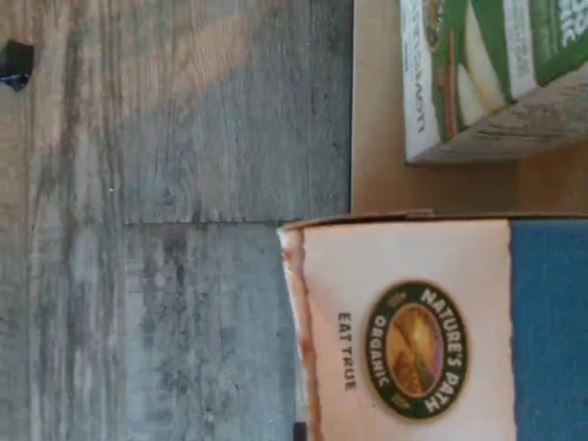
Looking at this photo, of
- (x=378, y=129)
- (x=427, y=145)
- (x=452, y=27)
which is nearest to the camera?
(x=452, y=27)

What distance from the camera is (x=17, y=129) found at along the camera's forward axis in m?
0.399

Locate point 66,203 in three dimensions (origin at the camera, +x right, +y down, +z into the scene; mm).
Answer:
(-167, -19, 397)

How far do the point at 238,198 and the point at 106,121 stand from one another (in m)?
0.109

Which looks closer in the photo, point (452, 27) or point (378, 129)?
point (452, 27)

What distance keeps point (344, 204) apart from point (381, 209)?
0.082 m

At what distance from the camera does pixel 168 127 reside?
395 millimetres

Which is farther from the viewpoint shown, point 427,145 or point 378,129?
point 378,129

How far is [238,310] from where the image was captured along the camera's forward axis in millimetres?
393

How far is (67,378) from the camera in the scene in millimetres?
396

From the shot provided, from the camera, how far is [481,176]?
1.021 feet

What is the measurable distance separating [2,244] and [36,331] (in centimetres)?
6.6

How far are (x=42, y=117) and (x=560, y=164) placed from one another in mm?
344

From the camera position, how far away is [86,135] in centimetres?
39.7

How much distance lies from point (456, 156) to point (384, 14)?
101 millimetres

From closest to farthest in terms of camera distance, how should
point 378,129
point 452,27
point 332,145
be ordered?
1. point 452,27
2. point 378,129
3. point 332,145

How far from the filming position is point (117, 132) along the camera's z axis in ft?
1.299

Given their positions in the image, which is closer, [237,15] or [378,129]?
[378,129]

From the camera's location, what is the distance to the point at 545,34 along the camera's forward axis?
5.34 inches

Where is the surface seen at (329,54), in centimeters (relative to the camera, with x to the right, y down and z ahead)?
(1.9, -12.4, 39.3)

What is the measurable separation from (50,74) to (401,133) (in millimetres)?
257

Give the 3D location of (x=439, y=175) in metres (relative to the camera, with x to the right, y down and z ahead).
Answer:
(0.077, -0.031, 0.311)

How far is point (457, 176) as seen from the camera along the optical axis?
0.311 m
